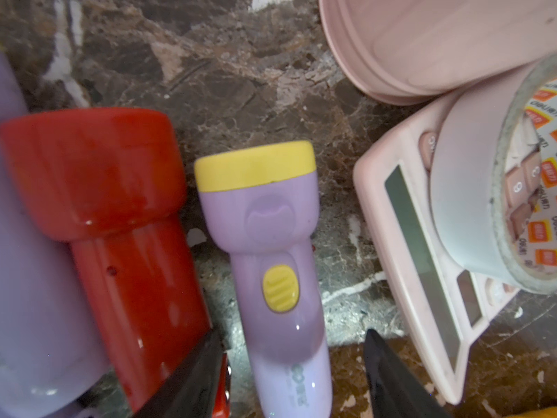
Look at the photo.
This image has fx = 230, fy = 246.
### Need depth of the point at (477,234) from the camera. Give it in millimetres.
85

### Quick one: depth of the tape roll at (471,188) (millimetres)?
83

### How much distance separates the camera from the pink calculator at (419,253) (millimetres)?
95

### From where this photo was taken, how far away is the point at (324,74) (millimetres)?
112

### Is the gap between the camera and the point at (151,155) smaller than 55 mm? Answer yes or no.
no

